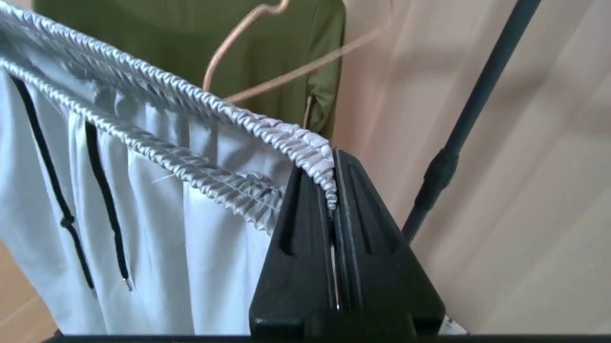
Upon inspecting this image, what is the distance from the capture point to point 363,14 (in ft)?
1.703

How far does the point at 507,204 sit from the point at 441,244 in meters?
0.183

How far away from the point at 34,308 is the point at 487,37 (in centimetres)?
131.1

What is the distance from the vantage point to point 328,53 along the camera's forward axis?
22.53 inches

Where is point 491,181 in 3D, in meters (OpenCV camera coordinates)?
(0.392, 0.017, 0.636)

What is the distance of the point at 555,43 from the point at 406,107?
242mm

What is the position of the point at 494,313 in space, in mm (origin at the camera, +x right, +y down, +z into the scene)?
(547, 404, 870)

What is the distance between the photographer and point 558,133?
0.550m

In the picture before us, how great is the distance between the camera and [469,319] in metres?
0.895

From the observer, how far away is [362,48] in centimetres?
55.2

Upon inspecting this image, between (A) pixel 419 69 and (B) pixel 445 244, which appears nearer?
(A) pixel 419 69

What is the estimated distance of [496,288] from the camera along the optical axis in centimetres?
81.3

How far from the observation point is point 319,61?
583 mm

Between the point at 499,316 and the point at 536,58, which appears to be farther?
the point at 499,316

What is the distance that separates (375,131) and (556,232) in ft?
1.519

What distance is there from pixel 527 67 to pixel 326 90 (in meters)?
0.346

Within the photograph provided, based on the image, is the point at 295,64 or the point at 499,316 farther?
the point at 499,316

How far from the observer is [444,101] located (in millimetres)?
569

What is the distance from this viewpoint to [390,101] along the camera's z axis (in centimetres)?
59.4

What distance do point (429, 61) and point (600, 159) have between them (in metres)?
0.369

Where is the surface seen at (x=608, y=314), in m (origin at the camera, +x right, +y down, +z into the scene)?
(0.735, 0.341, 0.730)
